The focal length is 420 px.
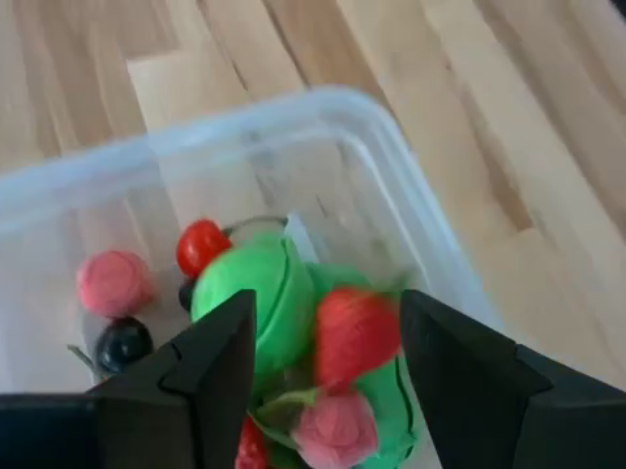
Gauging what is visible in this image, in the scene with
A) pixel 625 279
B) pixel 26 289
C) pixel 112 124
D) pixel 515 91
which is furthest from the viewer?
pixel 515 91

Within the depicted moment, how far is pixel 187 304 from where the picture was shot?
0.182 metres

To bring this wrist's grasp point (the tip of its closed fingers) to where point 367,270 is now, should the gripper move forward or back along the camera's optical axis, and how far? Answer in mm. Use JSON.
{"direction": "forward", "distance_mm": 94}

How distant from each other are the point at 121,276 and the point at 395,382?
115 millimetres

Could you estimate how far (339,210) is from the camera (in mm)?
212

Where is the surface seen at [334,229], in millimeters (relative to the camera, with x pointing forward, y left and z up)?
(208, -10, 2)

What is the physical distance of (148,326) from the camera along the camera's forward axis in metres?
0.182

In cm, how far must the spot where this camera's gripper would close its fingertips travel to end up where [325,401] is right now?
4.4

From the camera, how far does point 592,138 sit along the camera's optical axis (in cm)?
25.2

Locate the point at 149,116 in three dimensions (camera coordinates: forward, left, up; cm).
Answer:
(21.2, 8.4, 6.0)

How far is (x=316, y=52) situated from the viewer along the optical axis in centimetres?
24.0

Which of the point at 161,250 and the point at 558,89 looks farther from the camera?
the point at 558,89

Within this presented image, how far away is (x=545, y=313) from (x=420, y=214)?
7.9cm

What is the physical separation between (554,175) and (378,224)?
110 millimetres

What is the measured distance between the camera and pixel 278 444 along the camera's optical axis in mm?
150

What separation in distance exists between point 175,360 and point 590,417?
0.186 feet

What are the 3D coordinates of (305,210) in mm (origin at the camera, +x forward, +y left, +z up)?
(210, 4, 12)

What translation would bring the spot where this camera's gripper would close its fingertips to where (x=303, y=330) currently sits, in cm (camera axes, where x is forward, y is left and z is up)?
(3.6, 1.0, -1.3)

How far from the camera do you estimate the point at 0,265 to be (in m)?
0.181

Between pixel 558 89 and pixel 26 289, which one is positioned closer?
pixel 26 289

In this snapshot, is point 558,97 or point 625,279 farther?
point 558,97

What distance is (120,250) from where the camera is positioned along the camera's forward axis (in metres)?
0.174

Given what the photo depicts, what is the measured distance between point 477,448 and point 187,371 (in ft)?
0.165

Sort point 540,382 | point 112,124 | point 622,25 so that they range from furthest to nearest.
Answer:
point 622,25 → point 112,124 → point 540,382

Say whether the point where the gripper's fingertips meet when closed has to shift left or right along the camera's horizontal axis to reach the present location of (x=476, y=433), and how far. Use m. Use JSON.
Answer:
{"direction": "right", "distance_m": 0.022}

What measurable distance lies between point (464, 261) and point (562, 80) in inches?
5.53

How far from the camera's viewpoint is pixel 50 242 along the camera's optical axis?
0.614 feet
